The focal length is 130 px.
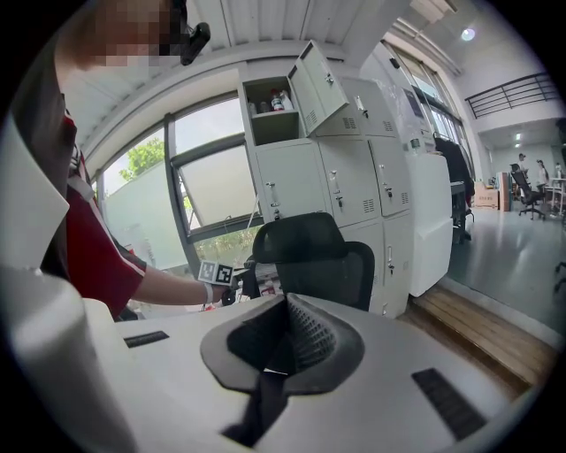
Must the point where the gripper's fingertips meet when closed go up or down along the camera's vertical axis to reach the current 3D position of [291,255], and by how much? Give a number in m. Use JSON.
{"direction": "down", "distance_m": 0.048}

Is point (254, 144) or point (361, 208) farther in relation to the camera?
point (361, 208)

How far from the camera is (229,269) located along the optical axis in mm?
376

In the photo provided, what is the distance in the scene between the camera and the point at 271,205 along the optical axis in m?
0.579

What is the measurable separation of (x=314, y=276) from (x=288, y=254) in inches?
5.31

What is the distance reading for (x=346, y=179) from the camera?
1.948ft

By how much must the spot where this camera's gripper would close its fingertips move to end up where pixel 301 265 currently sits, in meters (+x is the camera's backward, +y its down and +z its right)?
(-0.412, 0.093, 0.071)

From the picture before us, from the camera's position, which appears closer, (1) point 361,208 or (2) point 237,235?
(1) point 361,208

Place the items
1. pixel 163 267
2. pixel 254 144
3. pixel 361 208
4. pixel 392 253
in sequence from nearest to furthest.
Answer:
pixel 254 144 → pixel 361 208 → pixel 392 253 → pixel 163 267

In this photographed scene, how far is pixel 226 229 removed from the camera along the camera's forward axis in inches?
49.67

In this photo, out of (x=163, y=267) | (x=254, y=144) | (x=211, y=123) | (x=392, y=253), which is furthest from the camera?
(x=163, y=267)

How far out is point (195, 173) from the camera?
124.4cm

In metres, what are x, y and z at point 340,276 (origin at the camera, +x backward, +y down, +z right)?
(-0.469, 0.179, 0.211)

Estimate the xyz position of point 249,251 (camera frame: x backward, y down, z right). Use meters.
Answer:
(-1.408, 0.246, -0.376)

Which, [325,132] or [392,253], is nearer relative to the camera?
[325,132]

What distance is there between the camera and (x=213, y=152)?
3.947 ft

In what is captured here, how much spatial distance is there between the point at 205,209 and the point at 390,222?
5.352 ft

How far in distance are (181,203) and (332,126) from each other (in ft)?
4.943

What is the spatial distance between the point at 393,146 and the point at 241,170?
1315 mm

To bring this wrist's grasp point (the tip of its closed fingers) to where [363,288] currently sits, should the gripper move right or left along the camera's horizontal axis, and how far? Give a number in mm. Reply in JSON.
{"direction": "right", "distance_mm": 290}

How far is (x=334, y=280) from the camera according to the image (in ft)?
1.570

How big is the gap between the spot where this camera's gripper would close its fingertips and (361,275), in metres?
0.452

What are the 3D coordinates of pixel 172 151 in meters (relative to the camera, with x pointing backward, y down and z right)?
(-1.114, -0.858, -1.243)

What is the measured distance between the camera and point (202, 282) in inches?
13.09

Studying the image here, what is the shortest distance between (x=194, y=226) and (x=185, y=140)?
3.316 feet

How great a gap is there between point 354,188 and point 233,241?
1.212 metres

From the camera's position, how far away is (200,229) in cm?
125.1
